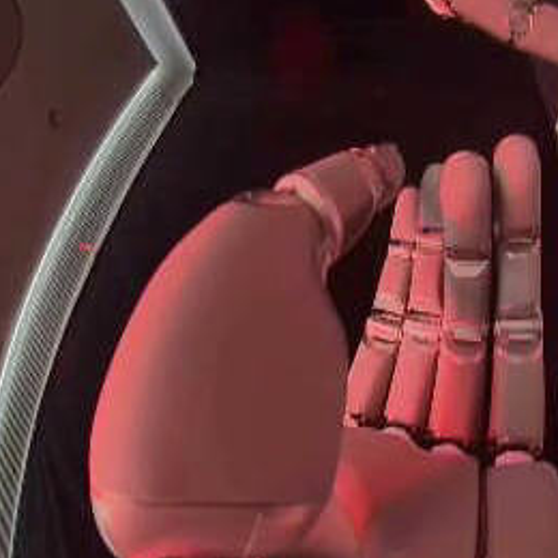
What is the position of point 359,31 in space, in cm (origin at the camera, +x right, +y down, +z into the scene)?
(30.9, -82.1, 99.1)

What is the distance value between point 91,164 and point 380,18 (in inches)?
58.69

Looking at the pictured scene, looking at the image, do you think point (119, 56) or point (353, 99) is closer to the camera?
point (353, 99)

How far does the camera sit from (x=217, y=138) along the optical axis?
1.18 meters

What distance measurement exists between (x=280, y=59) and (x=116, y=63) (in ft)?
3.26

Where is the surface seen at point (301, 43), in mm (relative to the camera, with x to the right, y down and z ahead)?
(79, -853, 1147)

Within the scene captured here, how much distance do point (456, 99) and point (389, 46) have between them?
35.2cm

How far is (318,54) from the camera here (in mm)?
1059

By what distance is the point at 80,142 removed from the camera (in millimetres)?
1294

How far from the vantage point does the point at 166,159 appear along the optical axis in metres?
1.33

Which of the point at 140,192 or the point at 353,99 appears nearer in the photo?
the point at 353,99

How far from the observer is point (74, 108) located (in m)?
1.25

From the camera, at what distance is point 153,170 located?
4.480 feet

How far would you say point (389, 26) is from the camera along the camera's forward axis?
35.39 inches

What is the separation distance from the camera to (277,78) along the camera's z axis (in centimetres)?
112.9

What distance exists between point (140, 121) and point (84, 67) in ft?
1.40

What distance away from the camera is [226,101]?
125.2 cm

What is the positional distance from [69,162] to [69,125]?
0.522ft

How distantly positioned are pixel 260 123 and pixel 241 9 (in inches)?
24.34

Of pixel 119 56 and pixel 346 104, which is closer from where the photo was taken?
pixel 346 104

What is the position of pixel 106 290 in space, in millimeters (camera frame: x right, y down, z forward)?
(-796, 52, 1225)
